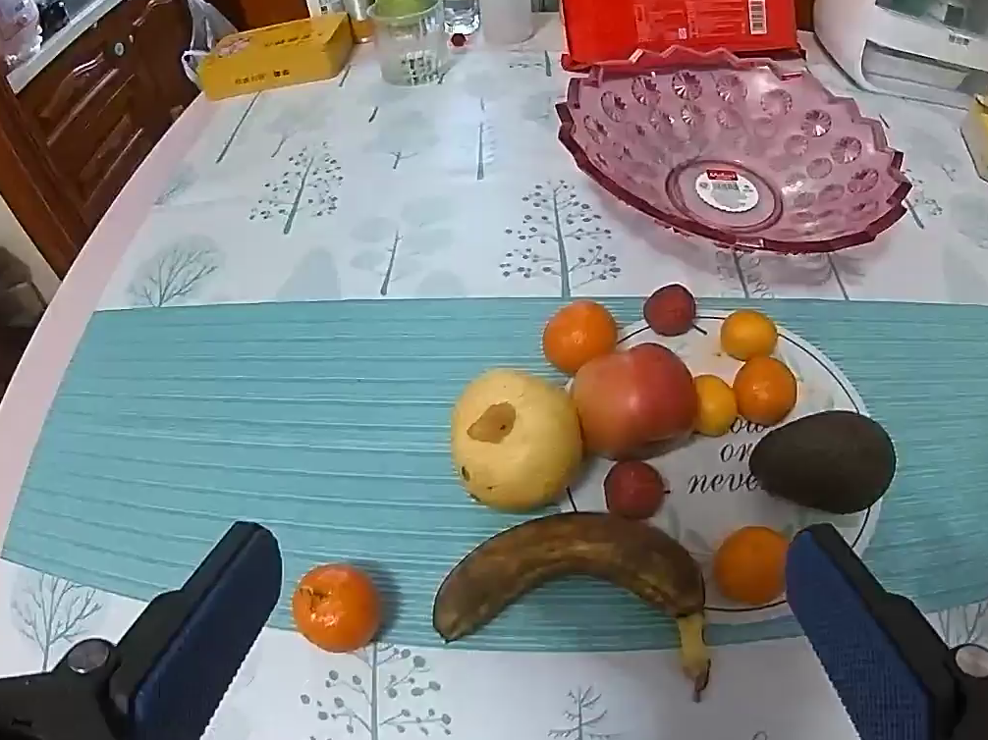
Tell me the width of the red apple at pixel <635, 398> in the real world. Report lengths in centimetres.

about 6.3 cm

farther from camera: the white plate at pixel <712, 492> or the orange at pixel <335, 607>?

the white plate

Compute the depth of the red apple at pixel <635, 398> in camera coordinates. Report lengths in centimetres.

about 29.6 cm

